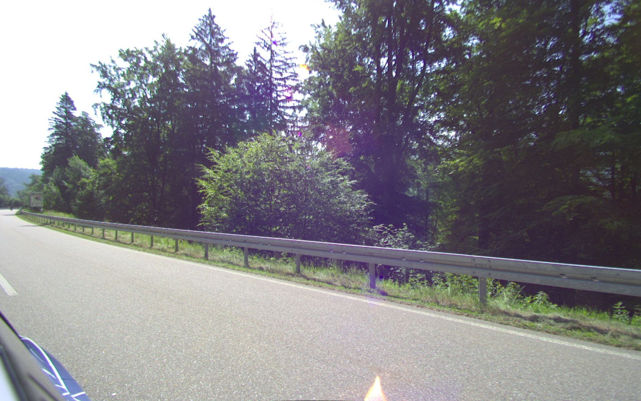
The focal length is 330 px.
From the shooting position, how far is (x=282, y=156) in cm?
1600

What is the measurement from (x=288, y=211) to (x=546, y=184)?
1031 centimetres

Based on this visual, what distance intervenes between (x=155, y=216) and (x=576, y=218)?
4821 cm

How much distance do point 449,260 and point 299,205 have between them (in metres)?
7.29

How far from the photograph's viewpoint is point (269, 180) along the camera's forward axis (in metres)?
18.1

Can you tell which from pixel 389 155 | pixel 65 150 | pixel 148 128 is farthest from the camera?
pixel 65 150

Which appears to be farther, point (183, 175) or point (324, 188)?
point (183, 175)

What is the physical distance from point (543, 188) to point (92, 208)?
119 ft

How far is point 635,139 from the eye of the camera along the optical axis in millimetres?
9717

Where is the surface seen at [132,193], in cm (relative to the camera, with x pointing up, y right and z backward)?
(74, -2474, -4503)

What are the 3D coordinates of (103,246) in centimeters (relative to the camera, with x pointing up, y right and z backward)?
(-184, -852, -1340)

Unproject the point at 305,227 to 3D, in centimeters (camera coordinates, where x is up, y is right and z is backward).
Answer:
(-145, -53, -1765)

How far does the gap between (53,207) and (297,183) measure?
5935 centimetres

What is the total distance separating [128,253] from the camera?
36.7 feet

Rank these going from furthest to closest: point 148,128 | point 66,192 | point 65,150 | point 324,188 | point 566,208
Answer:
1. point 65,150
2. point 66,192
3. point 148,128
4. point 324,188
5. point 566,208

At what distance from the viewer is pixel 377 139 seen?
2484 cm

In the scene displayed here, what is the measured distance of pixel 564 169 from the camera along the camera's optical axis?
45.1ft

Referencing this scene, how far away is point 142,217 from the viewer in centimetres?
4401

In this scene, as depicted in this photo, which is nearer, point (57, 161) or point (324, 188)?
point (324, 188)

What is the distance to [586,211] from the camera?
998 cm

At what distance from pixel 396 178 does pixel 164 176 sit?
1475 inches

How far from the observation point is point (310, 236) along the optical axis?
1520 cm

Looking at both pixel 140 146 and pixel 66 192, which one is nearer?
pixel 140 146
